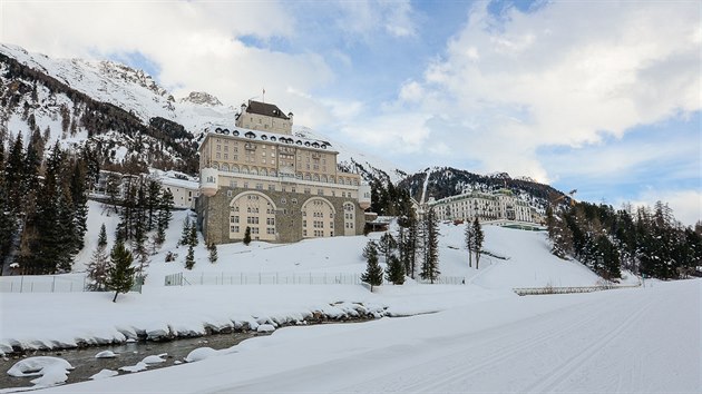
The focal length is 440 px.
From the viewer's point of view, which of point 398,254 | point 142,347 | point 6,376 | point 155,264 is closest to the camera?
point 6,376

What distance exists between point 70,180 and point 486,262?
7535cm

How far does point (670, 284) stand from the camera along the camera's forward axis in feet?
233

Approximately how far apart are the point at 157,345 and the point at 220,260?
135ft

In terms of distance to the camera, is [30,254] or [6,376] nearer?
[6,376]

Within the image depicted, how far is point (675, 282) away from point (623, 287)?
15687mm

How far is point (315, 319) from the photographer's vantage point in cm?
3547

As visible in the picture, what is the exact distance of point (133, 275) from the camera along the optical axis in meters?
33.8

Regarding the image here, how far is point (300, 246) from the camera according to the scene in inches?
2963

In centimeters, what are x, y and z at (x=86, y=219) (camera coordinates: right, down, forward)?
(-4419, 381, 7350)

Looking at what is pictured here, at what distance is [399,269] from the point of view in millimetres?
50812

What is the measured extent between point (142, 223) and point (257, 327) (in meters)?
52.8

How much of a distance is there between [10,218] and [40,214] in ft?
11.8

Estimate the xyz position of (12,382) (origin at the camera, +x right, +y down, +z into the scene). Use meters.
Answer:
(-12.02, 6.59, 15.64)

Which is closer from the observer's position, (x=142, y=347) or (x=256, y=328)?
(x=142, y=347)

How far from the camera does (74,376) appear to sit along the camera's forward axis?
16281 millimetres

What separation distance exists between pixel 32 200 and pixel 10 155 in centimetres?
1981

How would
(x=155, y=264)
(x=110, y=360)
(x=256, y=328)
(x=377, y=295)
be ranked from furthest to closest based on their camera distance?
(x=155, y=264) → (x=377, y=295) → (x=256, y=328) → (x=110, y=360)

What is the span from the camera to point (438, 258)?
74625mm

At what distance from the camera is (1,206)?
50312mm

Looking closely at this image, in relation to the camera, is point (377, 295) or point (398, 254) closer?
point (377, 295)

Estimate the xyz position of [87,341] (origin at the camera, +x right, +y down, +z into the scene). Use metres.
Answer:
(-14.43, 7.90, 24.11)

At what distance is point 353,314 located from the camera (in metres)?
38.2
